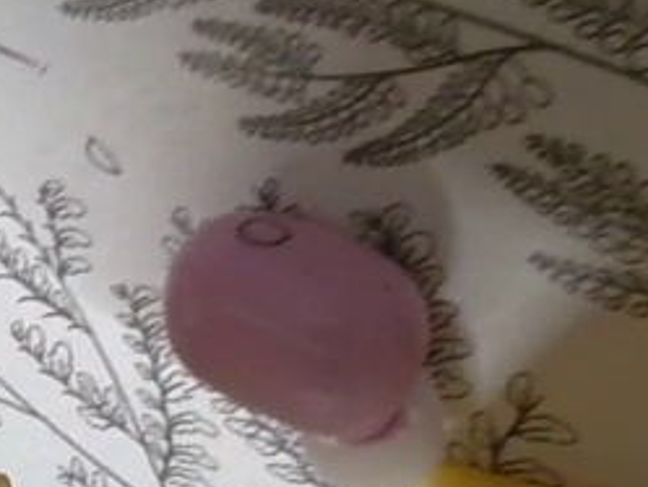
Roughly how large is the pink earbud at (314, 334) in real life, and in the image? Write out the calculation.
Physical size ≈ 2.7 cm
Edge pixels: (190, 238), (441, 433)
Size in pixels = √((441 − 190)² + (433 − 238)²) = 318 px
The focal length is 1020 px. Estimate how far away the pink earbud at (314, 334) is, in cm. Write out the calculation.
Depth = focal length × physical size / size in pixels = 1020 × 2.7 / 318 = 8.7 cm
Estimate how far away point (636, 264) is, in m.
0.074
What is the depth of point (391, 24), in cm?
7.5
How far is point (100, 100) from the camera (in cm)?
9.2
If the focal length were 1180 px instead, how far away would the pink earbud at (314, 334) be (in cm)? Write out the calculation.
Depth = focal length × physical size / size in pixels = 1180 × 2.7 / 318 = 10.0 cm
